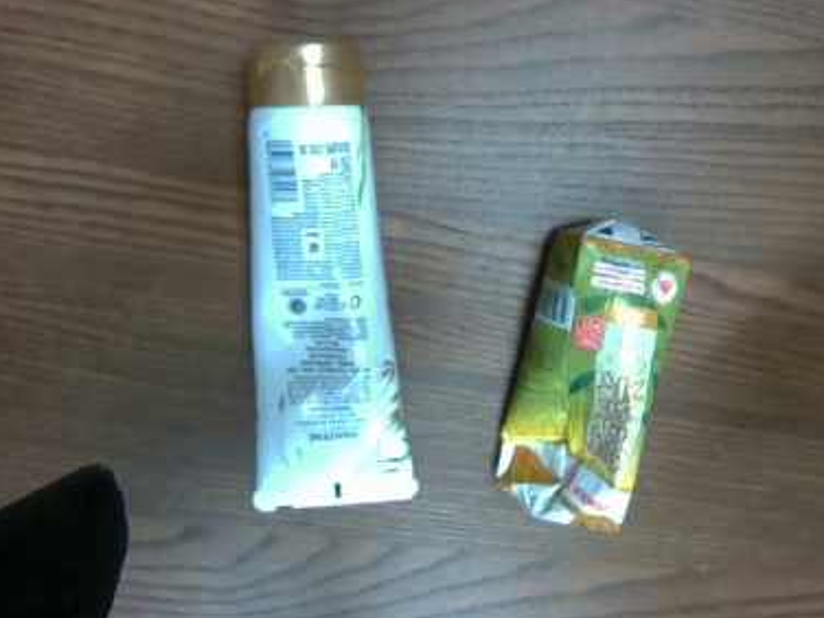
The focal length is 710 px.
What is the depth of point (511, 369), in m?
0.355
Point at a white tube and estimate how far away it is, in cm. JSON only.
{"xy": [334, 443], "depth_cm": 32.4}
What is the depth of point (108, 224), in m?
0.321
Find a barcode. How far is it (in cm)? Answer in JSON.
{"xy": [557, 296], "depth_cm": 32.5}
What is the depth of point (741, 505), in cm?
38.1
